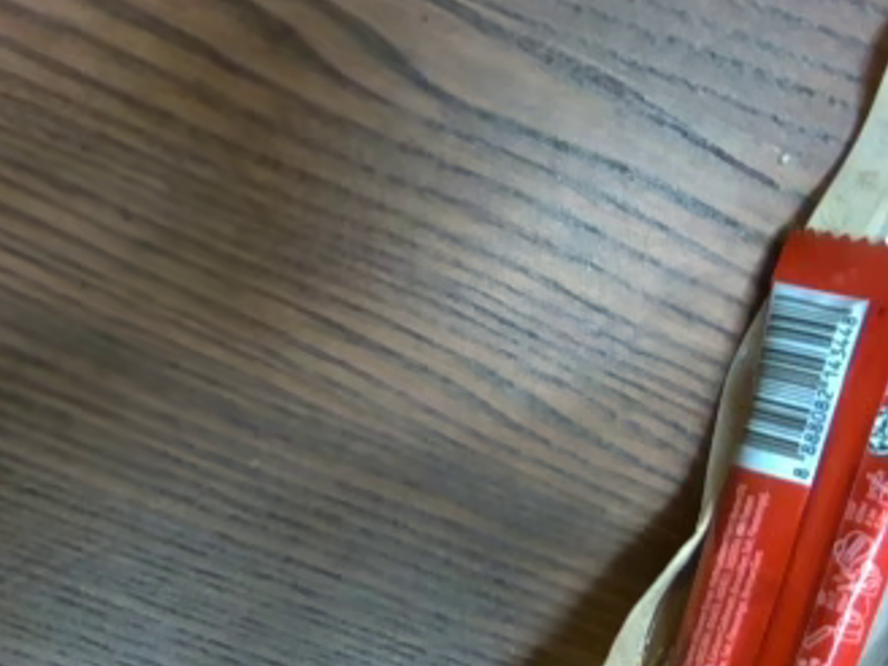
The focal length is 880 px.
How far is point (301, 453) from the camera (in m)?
0.163
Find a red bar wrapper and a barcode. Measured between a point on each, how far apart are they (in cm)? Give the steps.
Red bar wrapper: at (875, 315), depth: about 14.5 cm
Barcode: at (816, 318), depth: about 14.9 cm
Offset in the image plane: about 0.8 cm
Depth offset = 14.9 - 14.5 = 0.4 cm
Distance = sqrt(offset in the image plane^2 + depth offset^2) = sqrt(0.8^2 + 0.4^2) = 0.9 cm
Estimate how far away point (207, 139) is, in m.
0.149
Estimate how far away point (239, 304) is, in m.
0.156
